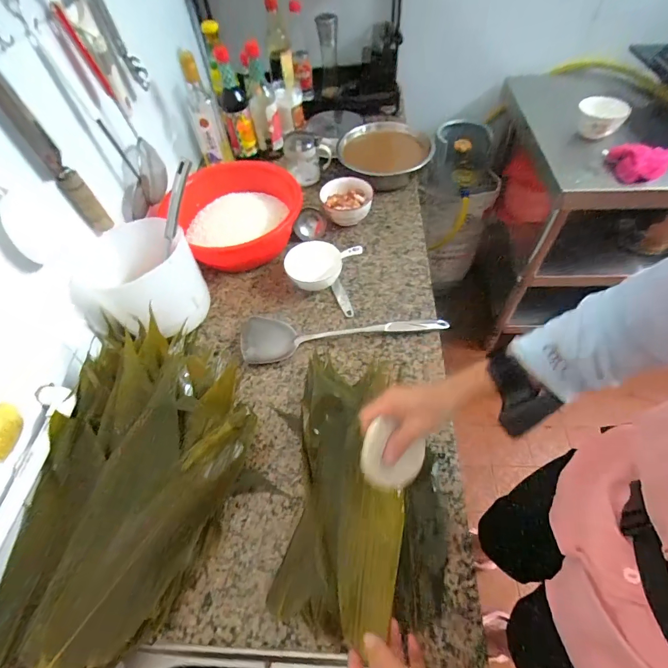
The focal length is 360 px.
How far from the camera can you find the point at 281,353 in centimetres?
63.3

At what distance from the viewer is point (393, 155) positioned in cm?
98.0

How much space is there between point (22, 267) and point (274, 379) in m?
0.371

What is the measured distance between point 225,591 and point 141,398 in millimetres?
267

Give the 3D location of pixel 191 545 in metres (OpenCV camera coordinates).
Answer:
(-0.185, 0.275, 0.470)

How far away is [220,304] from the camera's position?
71.4 centimetres

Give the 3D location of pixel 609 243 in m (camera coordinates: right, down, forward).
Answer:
(0.809, -0.266, 1.061)

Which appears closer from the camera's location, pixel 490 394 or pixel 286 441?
pixel 490 394

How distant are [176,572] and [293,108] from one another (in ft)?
3.601

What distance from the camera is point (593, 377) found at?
0.380 metres

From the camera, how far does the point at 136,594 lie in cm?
42.1

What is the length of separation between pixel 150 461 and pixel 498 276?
1.413 metres

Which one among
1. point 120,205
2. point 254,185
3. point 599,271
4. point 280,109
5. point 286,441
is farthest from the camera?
point 599,271

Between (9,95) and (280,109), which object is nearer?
(9,95)

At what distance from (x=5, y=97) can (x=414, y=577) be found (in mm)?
783

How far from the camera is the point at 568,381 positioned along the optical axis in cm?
38.8

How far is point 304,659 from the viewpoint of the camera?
1.383 ft

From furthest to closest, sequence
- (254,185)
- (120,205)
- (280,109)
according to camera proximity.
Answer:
(280,109), (254,185), (120,205)

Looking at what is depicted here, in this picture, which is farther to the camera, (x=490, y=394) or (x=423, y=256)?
(x=423, y=256)

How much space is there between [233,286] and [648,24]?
1.227 metres

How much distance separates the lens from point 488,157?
1269mm

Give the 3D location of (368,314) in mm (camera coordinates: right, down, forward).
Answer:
(64, -37, 679)

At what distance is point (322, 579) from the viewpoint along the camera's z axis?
0.443 metres
